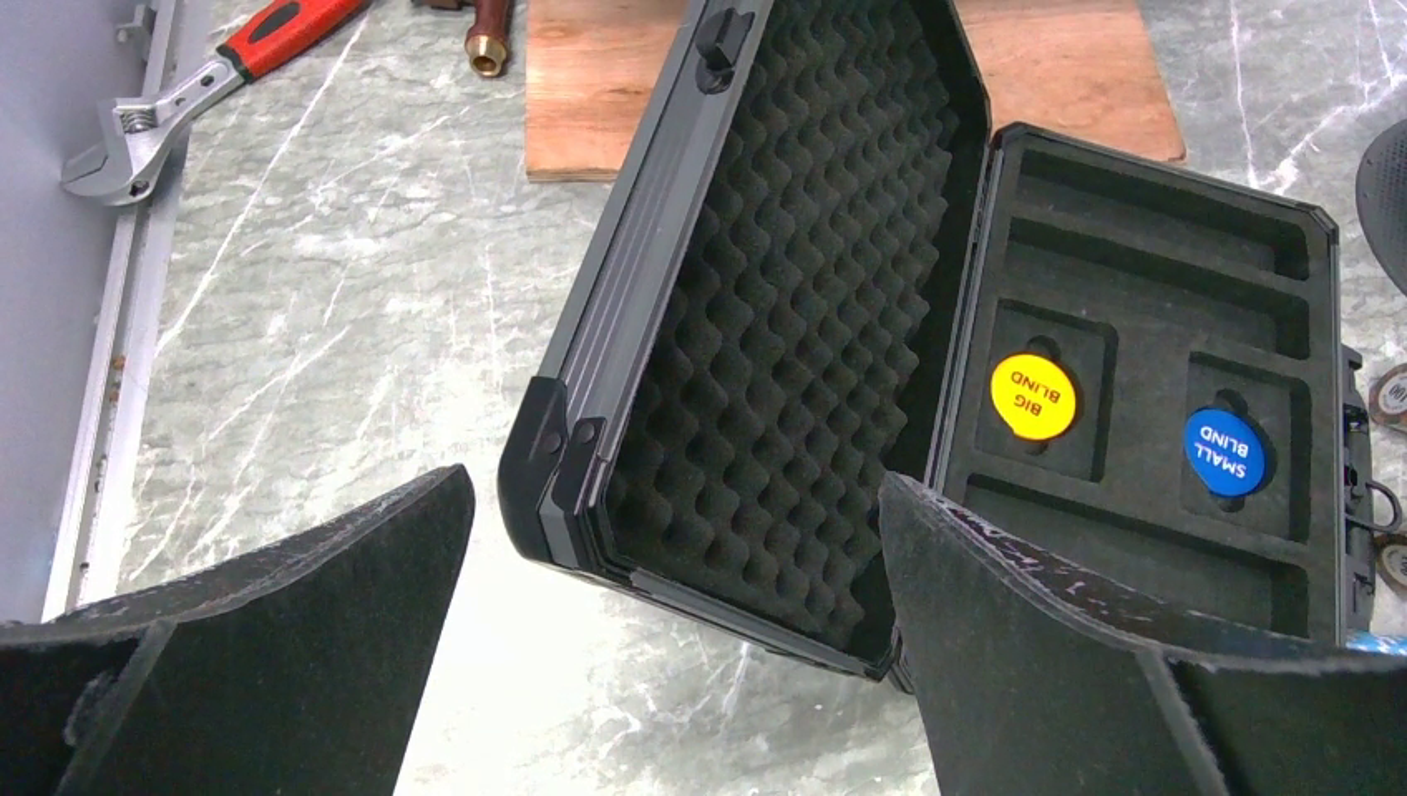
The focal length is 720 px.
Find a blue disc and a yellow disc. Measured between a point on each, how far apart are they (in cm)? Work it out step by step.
Blue disc: pixel (1223, 446), depth ≈ 38.4 cm
Yellow disc: pixel (1032, 390), depth ≈ 38.9 cm
Offset in the image plane ≈ 10.7 cm
Depth offset = 38.9 − 38.4 = 0.5 cm
Distance = √(offset in the image plane² + depth offset²) = √(10.7² + 0.5²) = 10.7 cm
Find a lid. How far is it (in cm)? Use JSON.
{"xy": [85, 249], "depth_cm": 43.0}
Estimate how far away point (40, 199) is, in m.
0.412
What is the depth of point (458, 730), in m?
0.352
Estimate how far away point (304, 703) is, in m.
0.087
